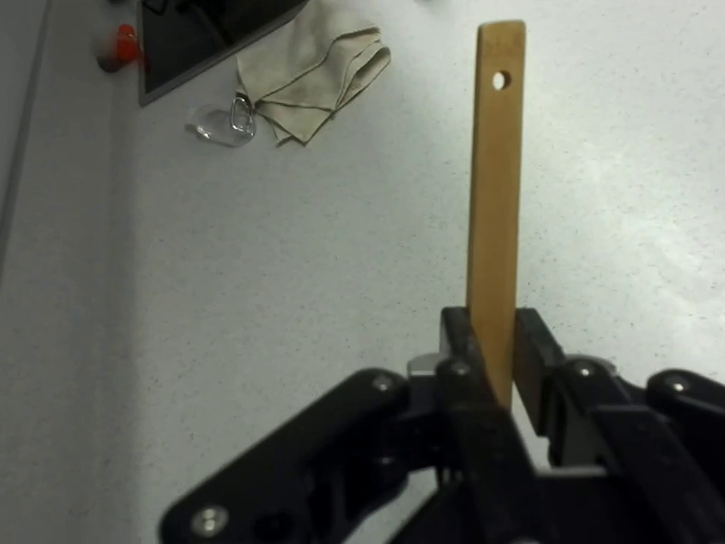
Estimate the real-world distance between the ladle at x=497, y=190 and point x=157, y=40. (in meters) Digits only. 0.792
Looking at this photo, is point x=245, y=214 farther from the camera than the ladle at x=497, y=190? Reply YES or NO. YES
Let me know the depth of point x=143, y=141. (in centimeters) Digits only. 67.6
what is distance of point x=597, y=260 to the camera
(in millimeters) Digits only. 359
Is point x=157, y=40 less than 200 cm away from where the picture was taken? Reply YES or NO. YES
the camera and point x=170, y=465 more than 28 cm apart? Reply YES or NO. YES
